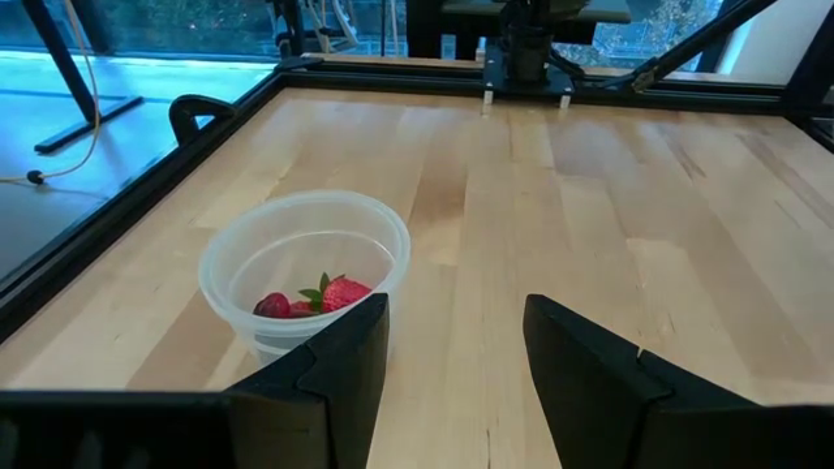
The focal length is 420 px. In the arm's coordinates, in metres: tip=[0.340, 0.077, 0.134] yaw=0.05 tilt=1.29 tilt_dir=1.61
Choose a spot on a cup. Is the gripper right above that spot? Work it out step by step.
Cup: at (302, 266)
Going straight down, the gripper lands: below the image
Error right in the image ~ -0.086 m
Error up in the image ~ 0.133 m
Image right, in the arm's axes = (cos(yaw), sin(yaw)) = (cos(0.05), sin(0.05)) = (0.999, 0.050)
Image up, in the arm's axes = (-sin(yaw), cos(yaw)) = (-0.050, 0.999)
Move = error right * image right + error up * image up = -0.086 * (0.999, 0.050) + 0.133 * (-0.050, 0.999) = (-0.093, 0.129) m
Target = tip + move = (0.340, 0.077) + (-0.093, 0.129) = (0.247, 0.206) m
Length of the move = sqrt((-0.093)**2 + 0.129**2) = 0.159 m
Lined up (within 0.02 m)? 0.159 >= 0.02, so no
